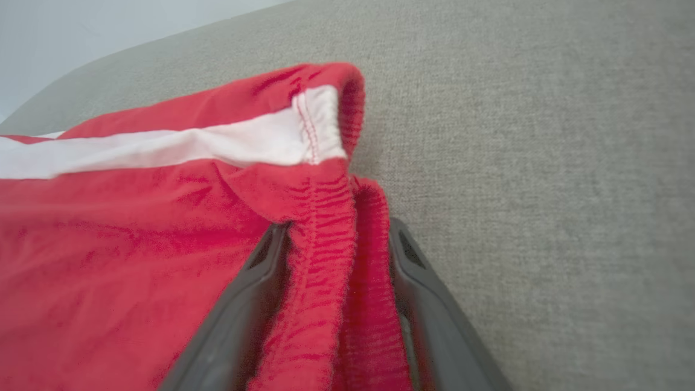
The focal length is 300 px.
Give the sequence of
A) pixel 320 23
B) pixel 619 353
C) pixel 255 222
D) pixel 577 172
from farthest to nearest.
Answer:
pixel 320 23
pixel 255 222
pixel 577 172
pixel 619 353

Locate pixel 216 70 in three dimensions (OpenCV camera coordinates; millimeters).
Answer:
(-94, -89, 219)

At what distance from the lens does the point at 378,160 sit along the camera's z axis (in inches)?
4.71

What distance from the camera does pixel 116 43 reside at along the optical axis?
576 millimetres

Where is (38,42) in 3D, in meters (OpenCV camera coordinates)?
(-0.639, -0.319, 0.600)

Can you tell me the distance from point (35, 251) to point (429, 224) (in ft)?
0.599

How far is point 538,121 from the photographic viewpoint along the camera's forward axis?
4.25 inches

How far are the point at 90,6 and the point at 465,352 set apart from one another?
0.772 m

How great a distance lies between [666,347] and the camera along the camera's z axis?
0.063 metres

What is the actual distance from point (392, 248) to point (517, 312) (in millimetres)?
38

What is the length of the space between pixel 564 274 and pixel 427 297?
0.039 m

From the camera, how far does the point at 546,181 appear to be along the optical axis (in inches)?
3.70

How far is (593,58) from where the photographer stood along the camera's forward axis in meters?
0.118

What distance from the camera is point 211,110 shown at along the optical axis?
131mm

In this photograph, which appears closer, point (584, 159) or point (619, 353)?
point (619, 353)

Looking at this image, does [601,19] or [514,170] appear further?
[601,19]

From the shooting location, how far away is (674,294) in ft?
0.221
